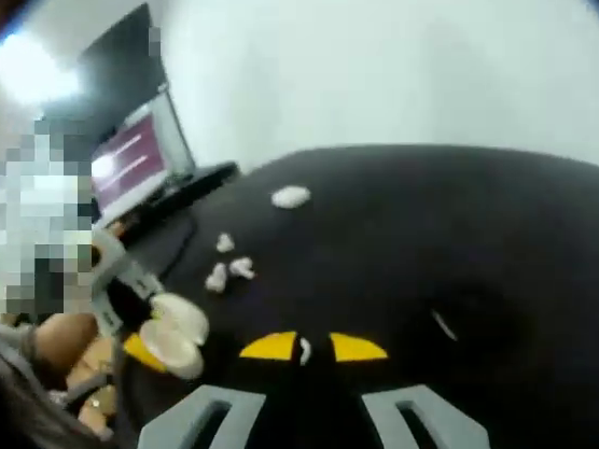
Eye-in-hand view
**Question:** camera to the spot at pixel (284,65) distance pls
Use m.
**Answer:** 0.650 meters

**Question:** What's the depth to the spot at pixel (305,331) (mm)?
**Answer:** 147 millimeters

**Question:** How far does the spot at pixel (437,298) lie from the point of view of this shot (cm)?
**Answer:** 12.7 centimeters

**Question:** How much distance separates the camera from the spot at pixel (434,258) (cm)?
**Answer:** 15.9 centimeters

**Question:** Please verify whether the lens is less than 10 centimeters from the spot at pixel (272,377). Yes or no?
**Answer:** yes

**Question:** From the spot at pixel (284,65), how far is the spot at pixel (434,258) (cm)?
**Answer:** 77.5 centimeters

